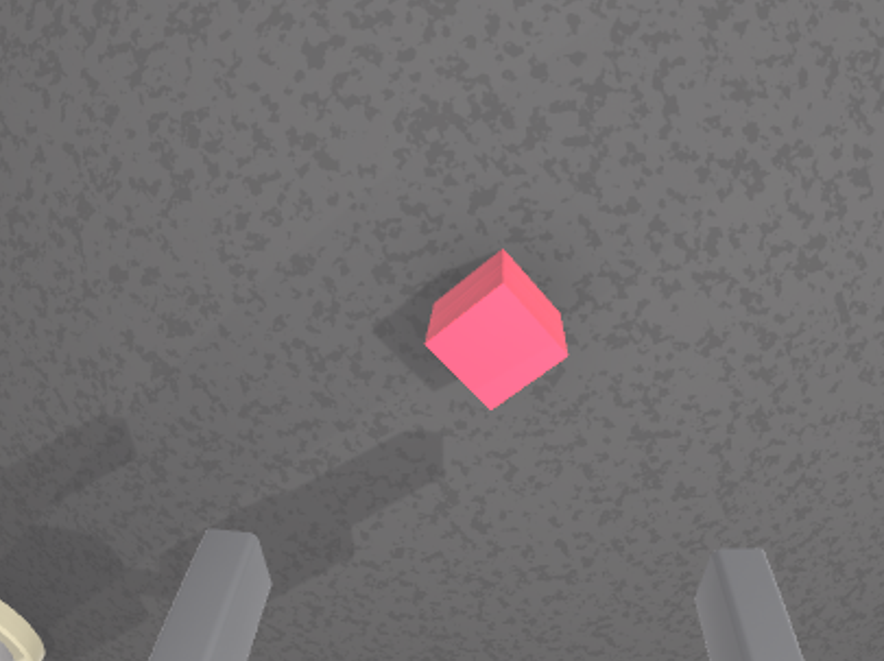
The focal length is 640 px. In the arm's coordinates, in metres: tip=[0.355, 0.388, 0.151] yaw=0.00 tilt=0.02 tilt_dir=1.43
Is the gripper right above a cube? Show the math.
Cube: pixel (496, 330)
Where the gripper would land: (489, 377)
Gap right in the picture ≈ 0.001 m
Gap up in the picture ≈ 0.018 m
Picture right, in the arm's axes = (cos(yaw), sin(yaw)) = (cos(0.00), sin(0.00)) = (1.000, 0.000)
Picture up, in the arm's axes = (-sin(yaw), cos(yaw)) = (0.000, 1.000)
Move = gap right * picture right + gap up * picture up = 0.001 * (1.000, 0.000) + 0.018 * (0.000, 1.000) = (0.001, 0.018) m
Target = tip + move = (0.355, 0.388) + (0.001, 0.018) = (0.356, 0.406) m
Length of the move = sqrt(0.001^2 + 0.018^2) = 0.018 m
Lined up (within 0.02 m)? 0.018 < 0.02, so yes
